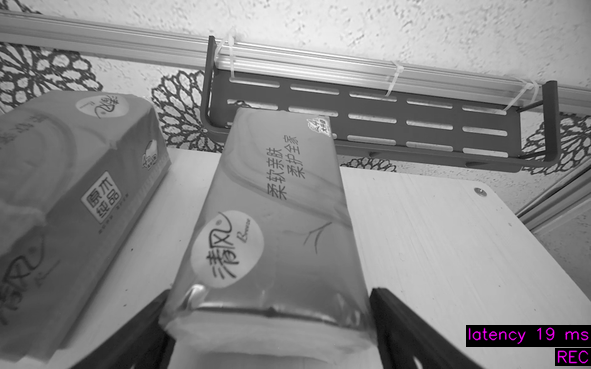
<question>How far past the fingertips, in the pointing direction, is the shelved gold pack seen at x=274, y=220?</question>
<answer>about 9 mm</answer>
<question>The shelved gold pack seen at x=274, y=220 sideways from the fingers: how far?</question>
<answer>left 3 mm</answer>
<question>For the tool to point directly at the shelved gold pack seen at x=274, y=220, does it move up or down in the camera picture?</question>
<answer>up</answer>
